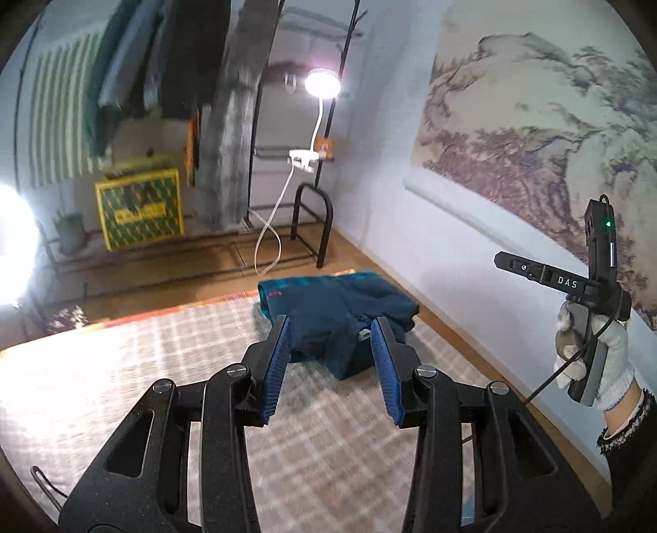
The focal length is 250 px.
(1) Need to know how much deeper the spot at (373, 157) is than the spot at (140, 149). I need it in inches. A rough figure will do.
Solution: 24 inches
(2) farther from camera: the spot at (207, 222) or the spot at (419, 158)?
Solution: the spot at (419, 158)
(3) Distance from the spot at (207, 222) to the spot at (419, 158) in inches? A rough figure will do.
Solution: 37 inches
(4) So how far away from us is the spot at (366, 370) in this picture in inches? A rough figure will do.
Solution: 18 inches
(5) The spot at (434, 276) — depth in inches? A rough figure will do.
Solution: 44 inches
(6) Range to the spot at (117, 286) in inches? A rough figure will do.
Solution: 31 inches
